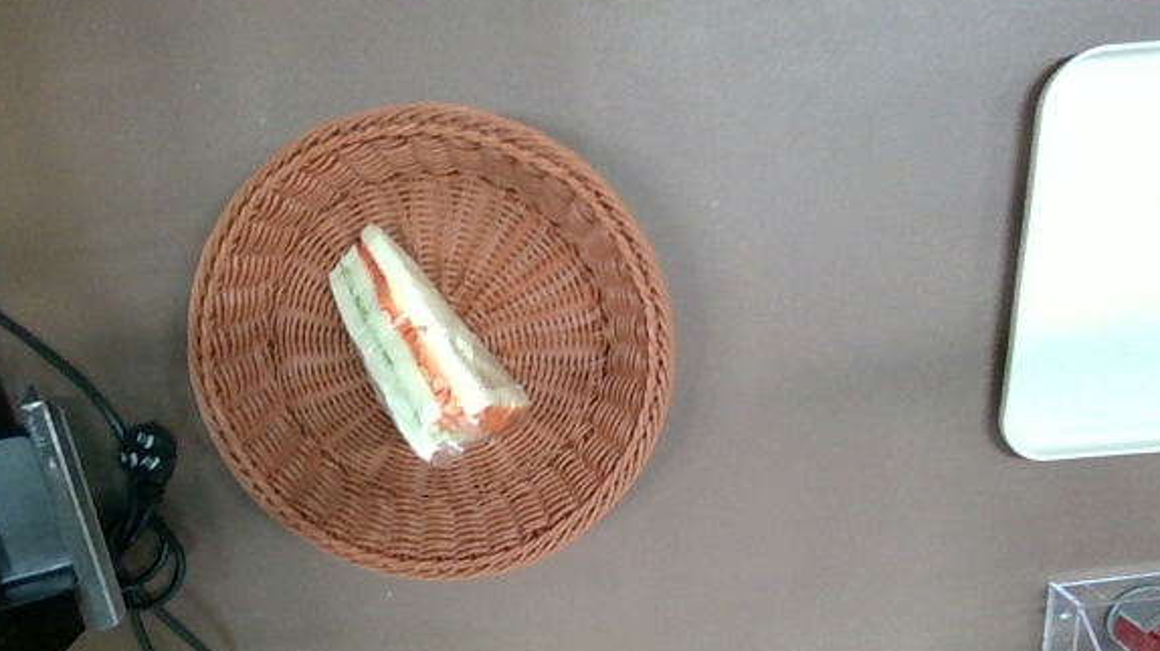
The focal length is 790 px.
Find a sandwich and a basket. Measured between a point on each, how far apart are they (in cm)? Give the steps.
Sandwich: pixel (421, 342), depth ≈ 43.0 cm
Basket: pixel (546, 468), depth ≈ 53.4 cm
Difference across the image ≈ 10.3 cm
Depth difference = 53.4 - 43.0 = 10.4 cm
Straight-line distance = sqrt(difference across the image^2 + depth difference^2) = sqrt(10.3^2 + 10.4^2) = 14.6 cm
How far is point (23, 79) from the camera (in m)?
0.473
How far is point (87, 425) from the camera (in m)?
0.536
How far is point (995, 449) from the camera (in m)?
0.551
